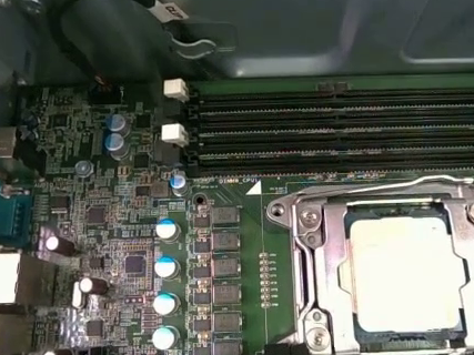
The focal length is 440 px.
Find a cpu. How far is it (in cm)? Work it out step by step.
Position in the image: (404, 274)
Edge pixels: (404, 216), (404, 332)
Apparent span = 332 - 216 = 116 px
Real span: about 4.4 cm
Depth = focal length * real span / apparent span = 440 * 4.4 / 116 = 16.7 cm
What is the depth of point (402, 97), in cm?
19.5
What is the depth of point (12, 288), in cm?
14.5
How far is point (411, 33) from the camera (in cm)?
17.8
